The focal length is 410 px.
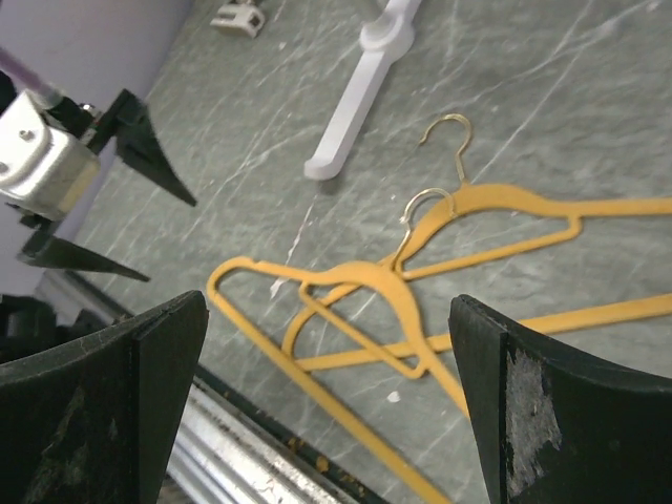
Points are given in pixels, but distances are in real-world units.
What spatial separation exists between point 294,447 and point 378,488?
0.318 ft

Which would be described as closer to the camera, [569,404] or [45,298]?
[569,404]

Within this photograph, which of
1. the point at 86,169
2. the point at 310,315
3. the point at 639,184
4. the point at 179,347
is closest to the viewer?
the point at 179,347

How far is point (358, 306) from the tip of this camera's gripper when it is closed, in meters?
0.243

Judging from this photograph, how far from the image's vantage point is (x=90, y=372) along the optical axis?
0.082 meters

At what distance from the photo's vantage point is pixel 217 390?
456mm

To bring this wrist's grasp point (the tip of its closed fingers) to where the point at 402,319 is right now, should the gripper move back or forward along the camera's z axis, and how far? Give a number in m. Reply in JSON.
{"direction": "forward", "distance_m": 0.205}

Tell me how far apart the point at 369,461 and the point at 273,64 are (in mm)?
521

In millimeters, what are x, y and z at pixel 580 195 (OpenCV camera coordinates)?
(183, -41, 318)

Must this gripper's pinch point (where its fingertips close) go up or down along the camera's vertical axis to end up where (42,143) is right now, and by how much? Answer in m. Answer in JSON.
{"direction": "up", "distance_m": 0.069}

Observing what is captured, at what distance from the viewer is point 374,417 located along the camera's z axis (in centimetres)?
34.6

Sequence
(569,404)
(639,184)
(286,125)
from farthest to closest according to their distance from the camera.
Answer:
1. (286,125)
2. (639,184)
3. (569,404)

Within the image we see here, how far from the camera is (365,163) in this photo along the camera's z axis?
1.446 ft

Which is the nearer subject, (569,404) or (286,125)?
(569,404)

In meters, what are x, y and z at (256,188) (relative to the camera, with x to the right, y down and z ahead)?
(-0.110, -0.076, 0.521)

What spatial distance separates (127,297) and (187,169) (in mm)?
207

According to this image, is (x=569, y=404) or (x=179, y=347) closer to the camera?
(x=569, y=404)

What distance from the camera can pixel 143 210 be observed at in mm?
648

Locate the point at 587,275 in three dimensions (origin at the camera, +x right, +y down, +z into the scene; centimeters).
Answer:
(17.7, 1.9, 29.8)

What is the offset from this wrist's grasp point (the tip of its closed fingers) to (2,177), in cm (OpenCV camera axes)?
(-15.8, -5.0, 4.3)

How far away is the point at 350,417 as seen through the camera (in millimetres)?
353

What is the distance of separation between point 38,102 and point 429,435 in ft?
1.079

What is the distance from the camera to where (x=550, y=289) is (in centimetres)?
30.8

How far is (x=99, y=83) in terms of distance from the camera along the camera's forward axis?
739mm

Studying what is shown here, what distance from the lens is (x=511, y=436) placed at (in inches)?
3.70

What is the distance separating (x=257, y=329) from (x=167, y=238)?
23.7cm

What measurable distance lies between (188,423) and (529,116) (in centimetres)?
46.5
